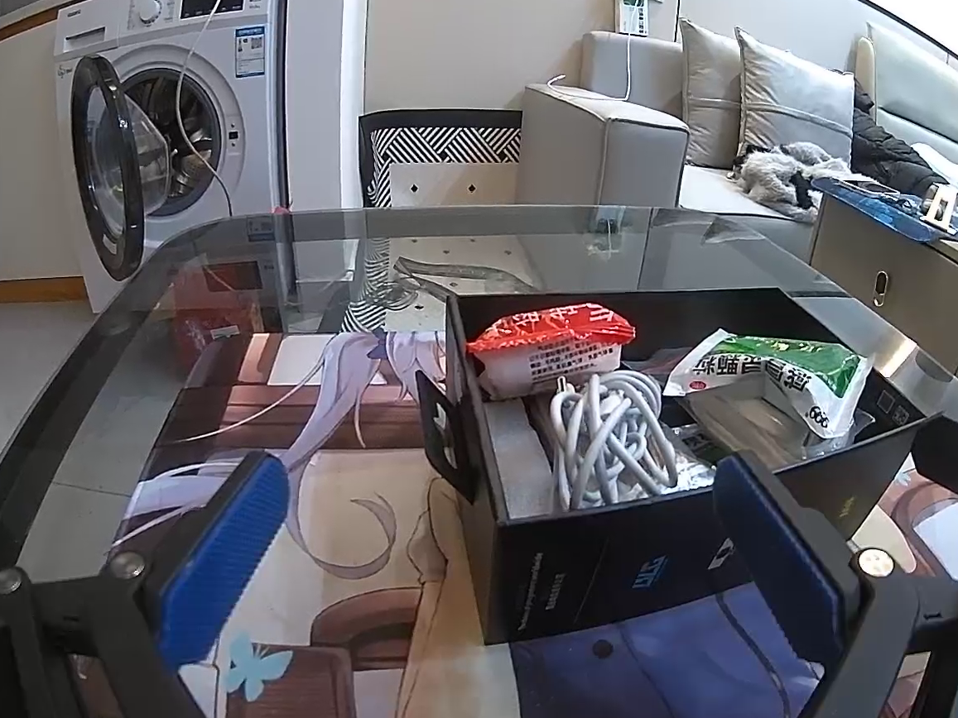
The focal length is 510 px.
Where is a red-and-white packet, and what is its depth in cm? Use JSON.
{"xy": [531, 348], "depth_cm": 17.9}
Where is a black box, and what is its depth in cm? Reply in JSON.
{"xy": [595, 565], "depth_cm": 13.1}
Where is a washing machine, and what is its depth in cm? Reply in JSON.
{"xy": [140, 161], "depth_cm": 73.5}
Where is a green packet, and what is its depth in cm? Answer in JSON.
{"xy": [820, 378], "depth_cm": 16.5}
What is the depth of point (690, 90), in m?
1.40
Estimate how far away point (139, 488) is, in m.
0.18
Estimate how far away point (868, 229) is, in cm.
71.2
